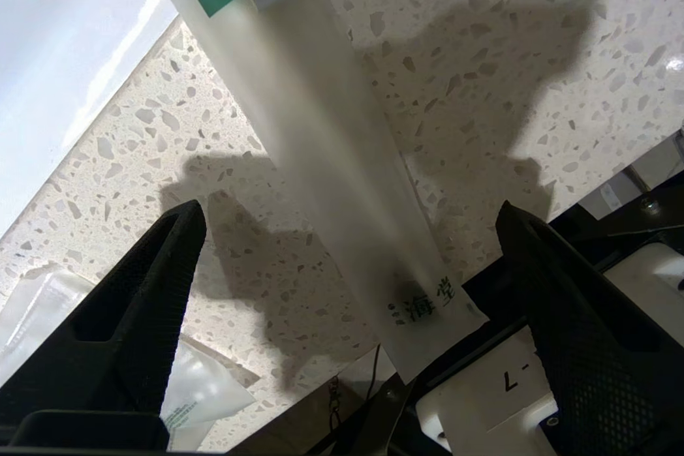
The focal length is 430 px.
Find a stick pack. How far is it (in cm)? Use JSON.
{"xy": [343, 162], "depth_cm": 12.2}
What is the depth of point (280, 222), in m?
0.141
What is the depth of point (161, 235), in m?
0.107
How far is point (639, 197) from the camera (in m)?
0.271
